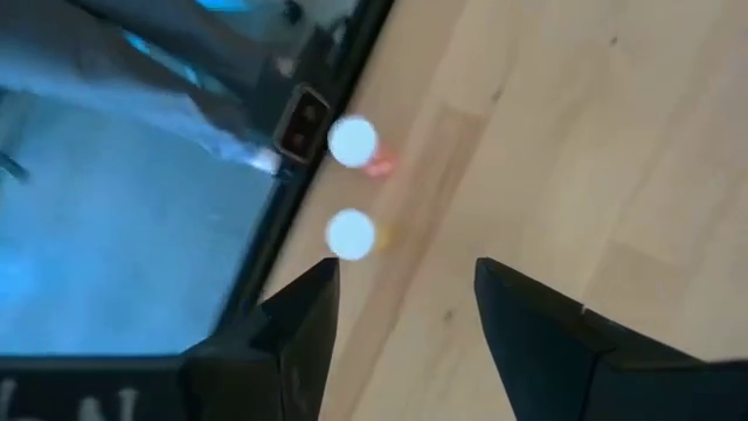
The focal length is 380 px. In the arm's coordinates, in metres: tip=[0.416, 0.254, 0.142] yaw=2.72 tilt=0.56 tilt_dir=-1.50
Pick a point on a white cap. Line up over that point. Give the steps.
White cap: at (352, 229)
Spot straight below the gripper: (450, 263)
Error right in the picture ≈ -0.047 m
Error up in the picture ≈ 0.019 m
Picture right, in the arm's axes = (cos(yaw), sin(yaw)) = (cos(2.72), sin(2.72)) = (-0.912, 0.409)
Picture up, in the arm's axes = (-sin(yaw), cos(yaw)) = (-0.409, -0.912)
Move = error right · picture right + error up · picture up = -0.047 · (-0.912, 0.409) + 0.019 · (-0.409, -0.912) = (0.035, -0.037) m
Goal = tip + move = (0.416, 0.254) + (0.035, -0.037) = (0.451, 0.217) m
Distance to move = √(0.035² + (-0.037)²) = 0.051 m
Already lined up (within 0.02 m)? 0.051 ≥ 0.02, so no
